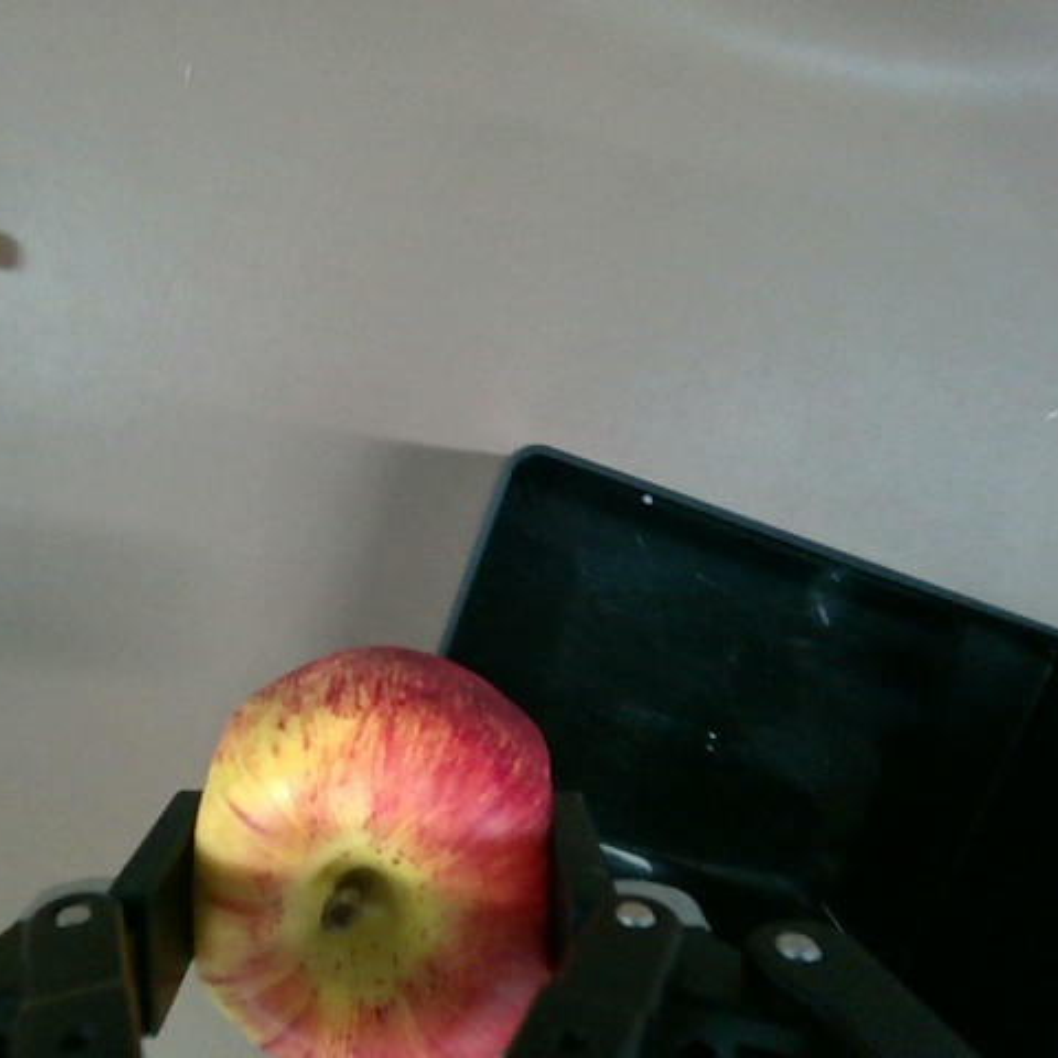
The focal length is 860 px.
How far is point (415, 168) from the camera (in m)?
0.433
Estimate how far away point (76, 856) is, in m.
0.472
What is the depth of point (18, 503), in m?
0.447
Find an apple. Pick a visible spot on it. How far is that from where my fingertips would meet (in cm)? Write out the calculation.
Where the fingertips would meet: pixel (376, 861), depth ≈ 16.4 cm
Apple: pixel (371, 858), depth ≈ 13.5 cm
Forward = object depth - fingertip depth = 13.5 - 16.4 = -2.9 cm
Right of the fingertips ≈ 0.1 cm
Down from the fingertips ≈ -1.1 cm
Distance = √(forward² + right² + down²) = √((-2.9)² + 0.1² + (-1.1)²) = 3.1 cm
